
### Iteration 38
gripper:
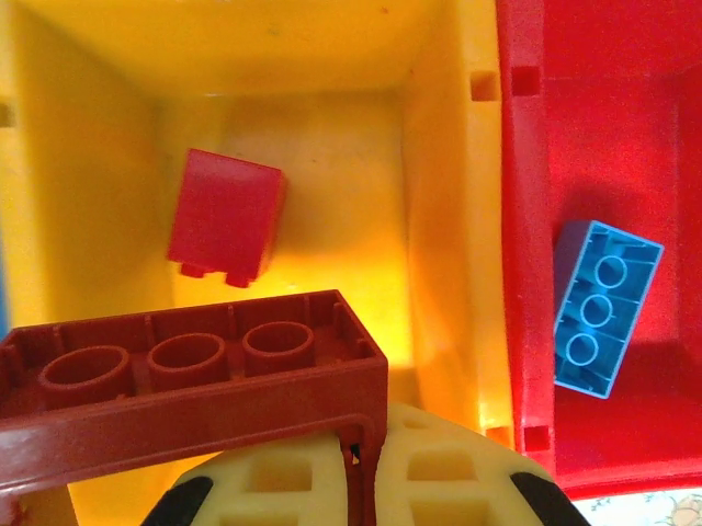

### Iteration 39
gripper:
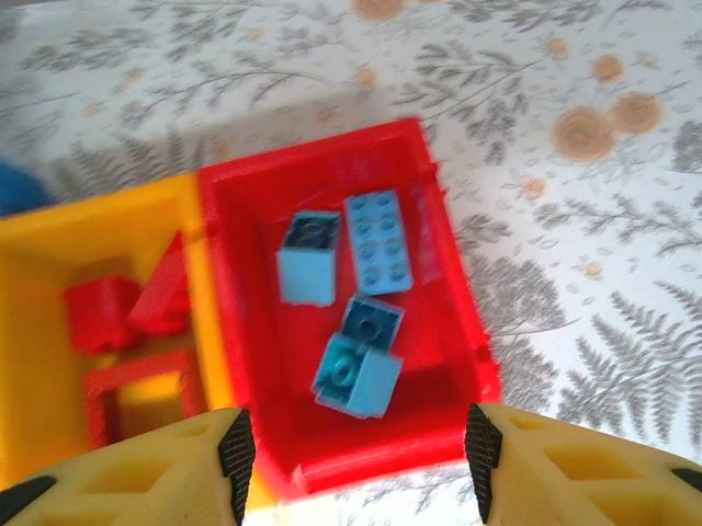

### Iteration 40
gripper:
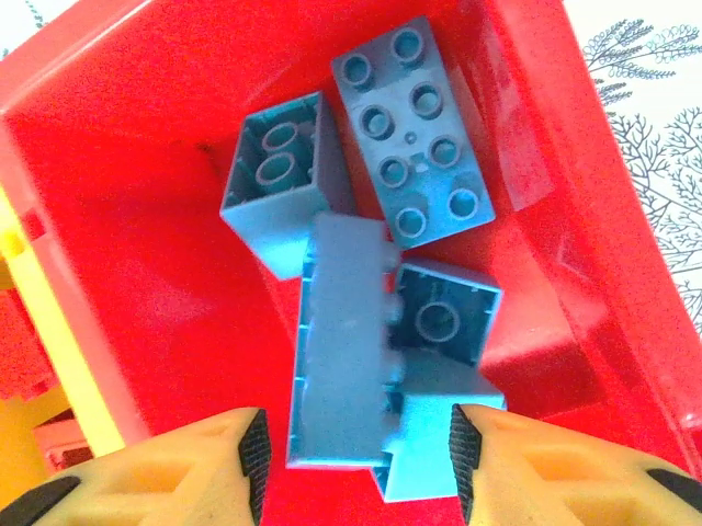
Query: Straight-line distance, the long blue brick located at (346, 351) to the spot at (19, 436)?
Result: About 167 millimetres
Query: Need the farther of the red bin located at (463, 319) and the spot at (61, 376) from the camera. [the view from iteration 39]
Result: The spot at (61, 376)
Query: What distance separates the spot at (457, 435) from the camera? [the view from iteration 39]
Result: About 221 millimetres
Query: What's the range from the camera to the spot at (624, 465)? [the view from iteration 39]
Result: About 64 millimetres
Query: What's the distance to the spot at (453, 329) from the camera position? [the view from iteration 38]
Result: About 123 millimetres
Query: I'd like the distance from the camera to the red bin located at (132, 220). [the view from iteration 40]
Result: About 119 millimetres
